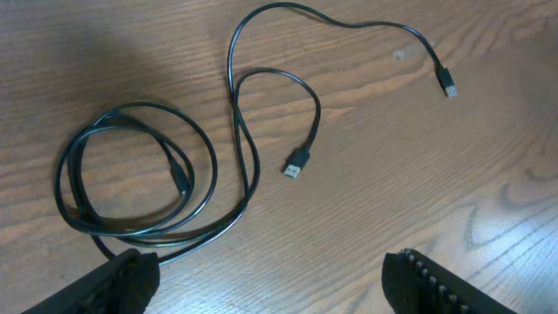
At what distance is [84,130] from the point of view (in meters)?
0.267

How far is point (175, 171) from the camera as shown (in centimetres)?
28.8

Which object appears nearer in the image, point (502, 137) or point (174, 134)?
point (174, 134)

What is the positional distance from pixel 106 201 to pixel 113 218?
0.60 inches

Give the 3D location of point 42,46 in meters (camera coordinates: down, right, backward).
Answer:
(-0.096, -0.206, -0.272)

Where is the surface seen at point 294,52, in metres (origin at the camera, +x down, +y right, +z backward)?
(-0.120, 0.018, -0.369)

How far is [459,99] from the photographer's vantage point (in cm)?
45.5

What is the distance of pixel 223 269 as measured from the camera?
28.9cm

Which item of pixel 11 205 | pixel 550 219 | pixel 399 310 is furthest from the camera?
pixel 550 219

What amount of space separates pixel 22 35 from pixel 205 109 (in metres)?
0.166

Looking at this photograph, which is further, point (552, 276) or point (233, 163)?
point (552, 276)

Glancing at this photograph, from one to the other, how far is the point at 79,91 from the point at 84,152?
5.5cm

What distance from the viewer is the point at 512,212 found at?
446mm

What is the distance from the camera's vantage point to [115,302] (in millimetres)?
66

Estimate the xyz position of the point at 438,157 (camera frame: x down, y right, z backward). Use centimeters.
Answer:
(0.1, 20.5, -41.6)

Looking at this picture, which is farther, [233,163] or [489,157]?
[489,157]

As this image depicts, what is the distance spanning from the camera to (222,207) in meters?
0.300

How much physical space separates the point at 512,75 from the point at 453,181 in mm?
241

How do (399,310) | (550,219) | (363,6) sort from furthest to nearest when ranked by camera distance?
(550,219) > (363,6) > (399,310)

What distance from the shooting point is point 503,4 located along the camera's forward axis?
0.551 metres

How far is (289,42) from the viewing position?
1.212 ft

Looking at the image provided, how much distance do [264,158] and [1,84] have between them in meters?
0.231

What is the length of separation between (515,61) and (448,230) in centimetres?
33.0
